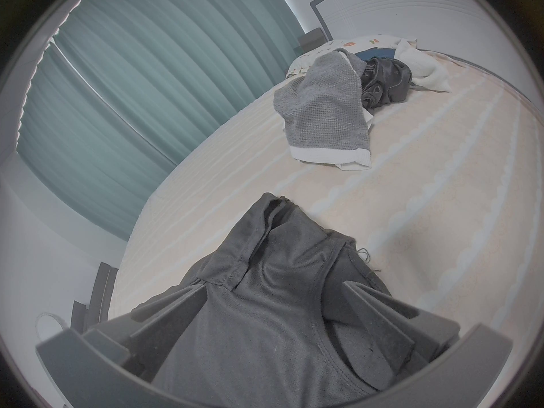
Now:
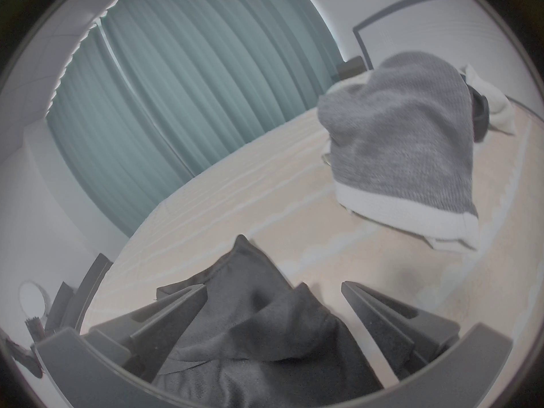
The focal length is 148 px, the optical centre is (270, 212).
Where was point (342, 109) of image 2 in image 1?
[287, 102]
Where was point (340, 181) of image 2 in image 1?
[291, 144]
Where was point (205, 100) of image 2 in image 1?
[175, 90]
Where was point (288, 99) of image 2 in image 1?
[255, 76]
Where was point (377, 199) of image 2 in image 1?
[309, 150]
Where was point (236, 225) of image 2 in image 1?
[232, 186]
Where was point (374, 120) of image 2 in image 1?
[301, 109]
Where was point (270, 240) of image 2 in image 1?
[256, 186]
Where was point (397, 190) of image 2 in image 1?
[317, 144]
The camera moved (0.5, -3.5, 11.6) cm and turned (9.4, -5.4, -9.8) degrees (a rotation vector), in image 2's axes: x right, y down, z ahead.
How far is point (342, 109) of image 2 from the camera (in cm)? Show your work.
Match in image 1: (287, 102)
Lens distortion: too large to triangulate
Depth by eye ≈ 12.1 cm
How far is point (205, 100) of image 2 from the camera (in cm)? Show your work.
Match in image 1: (175, 90)
Lens distortion: too large to triangulate
Depth by eye ≈ 96.8 cm
